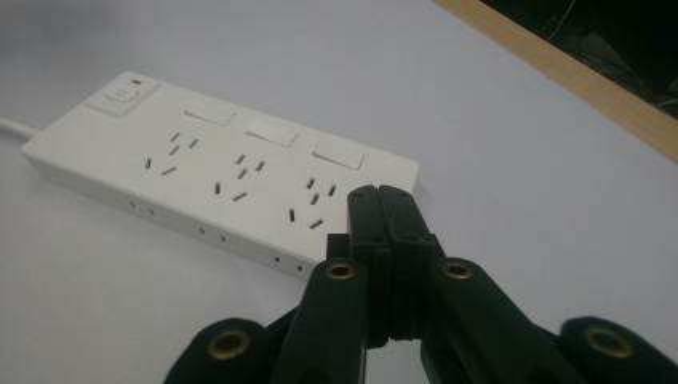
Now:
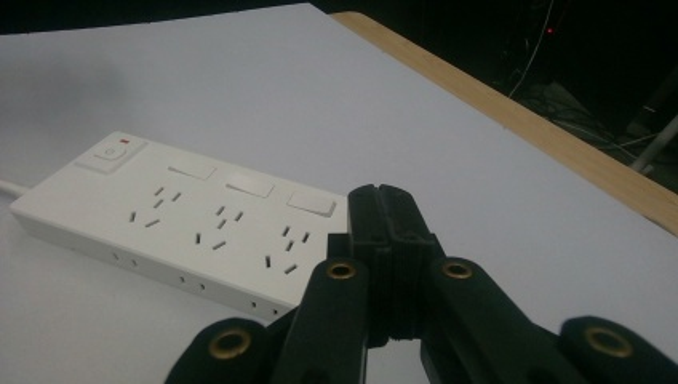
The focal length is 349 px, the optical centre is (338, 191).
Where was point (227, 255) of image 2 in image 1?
[249, 207]
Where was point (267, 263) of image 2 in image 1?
[291, 217]
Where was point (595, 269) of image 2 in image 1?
[643, 236]
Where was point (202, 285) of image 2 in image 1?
[222, 237]
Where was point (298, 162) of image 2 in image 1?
[321, 110]
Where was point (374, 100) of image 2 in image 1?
[405, 43]
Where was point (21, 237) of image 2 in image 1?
[36, 181]
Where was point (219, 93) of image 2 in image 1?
[236, 33]
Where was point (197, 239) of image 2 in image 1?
[216, 189]
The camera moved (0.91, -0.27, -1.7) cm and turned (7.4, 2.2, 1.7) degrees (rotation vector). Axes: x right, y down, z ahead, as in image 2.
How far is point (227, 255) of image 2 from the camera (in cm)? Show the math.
Same point in image 1: (249, 207)
Lens distortion: small
Corrected for the turn = (249, 207) rotated by (-7.4, -2.2, -1.7) degrees = (234, 256)
Disparity in x = 234 − 227 = 7 px, too small to triangulate
Estimated depth ≈ 19.5 cm
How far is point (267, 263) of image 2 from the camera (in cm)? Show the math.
Same point in image 1: (291, 217)
Lens distortion: small
Corrected for the turn = (291, 217) rotated by (-7.4, -2.2, -1.7) degrees = (278, 265)
Disparity in x = 278 − 267 = 11 px
Pixels from centre = 278 − 338 = -60 px
Depth = (focal length × move right − pixels from centre × move ahead) ÷ disparity = (349 × 0.91 − (-60) × (-1.7)) ÷ 11 = (317.59 − 102) ÷ 11 = 215.59 ÷ 11 = 19.6 cm
